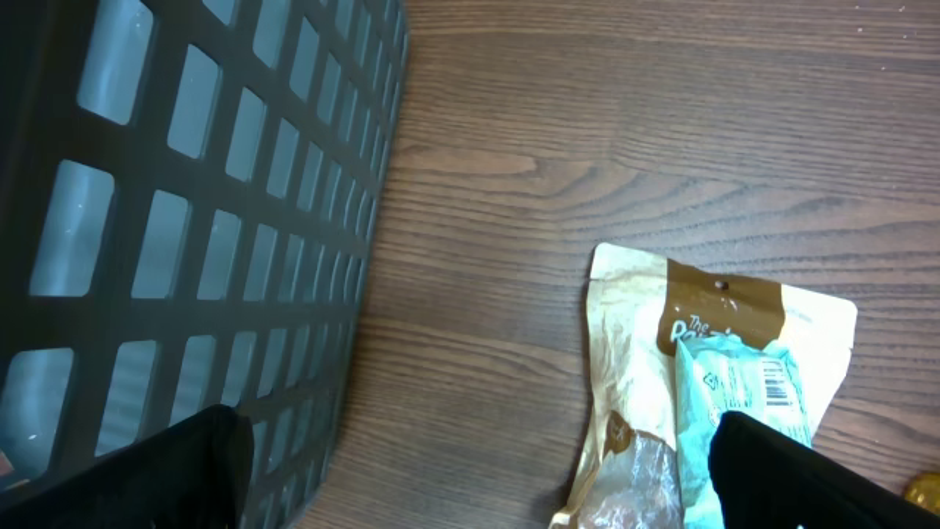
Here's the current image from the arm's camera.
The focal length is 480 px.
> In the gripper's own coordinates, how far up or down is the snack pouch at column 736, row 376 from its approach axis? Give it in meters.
0.088 m down
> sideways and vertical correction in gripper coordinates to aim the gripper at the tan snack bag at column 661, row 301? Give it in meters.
0.109 m to the right, 0.066 m down
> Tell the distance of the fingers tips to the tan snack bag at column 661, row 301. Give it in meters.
0.209 m
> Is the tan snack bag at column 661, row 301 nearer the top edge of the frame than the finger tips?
yes
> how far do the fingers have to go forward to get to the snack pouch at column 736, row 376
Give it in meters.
0.125 m
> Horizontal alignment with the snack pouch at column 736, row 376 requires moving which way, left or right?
right
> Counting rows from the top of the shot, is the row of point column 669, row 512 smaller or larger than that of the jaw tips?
larger
